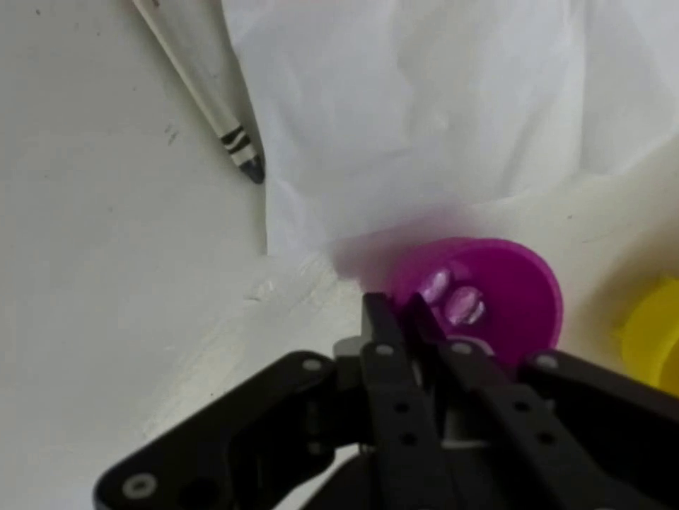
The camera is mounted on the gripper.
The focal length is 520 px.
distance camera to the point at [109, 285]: 18.7 cm
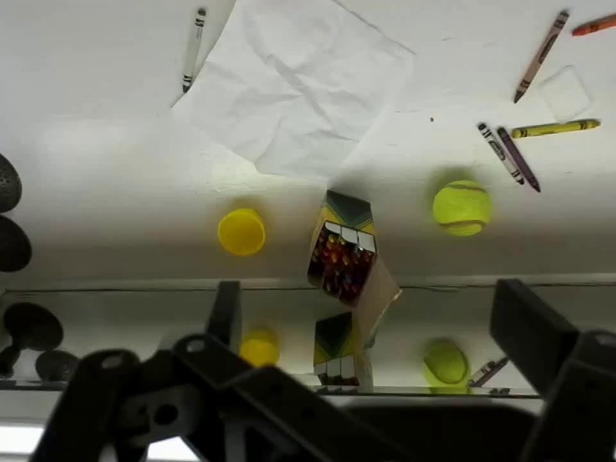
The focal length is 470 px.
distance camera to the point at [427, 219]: 59.6 cm
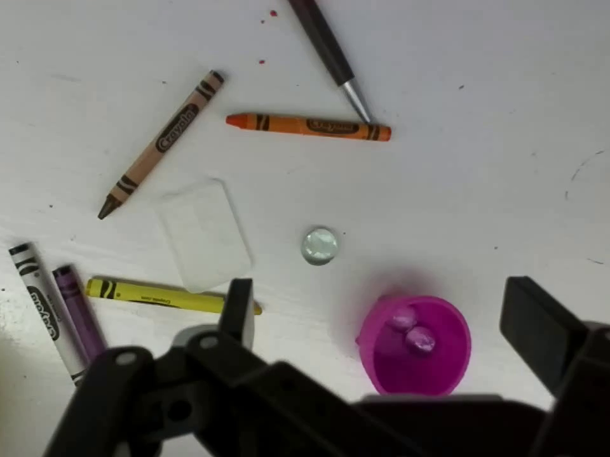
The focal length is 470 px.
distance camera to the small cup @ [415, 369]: 27.1 cm
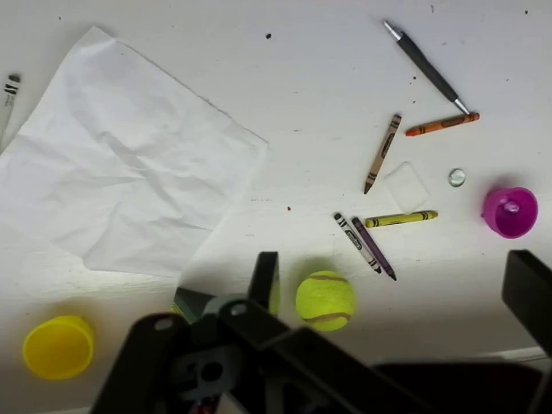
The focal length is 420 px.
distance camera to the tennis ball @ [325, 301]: 41.9 cm
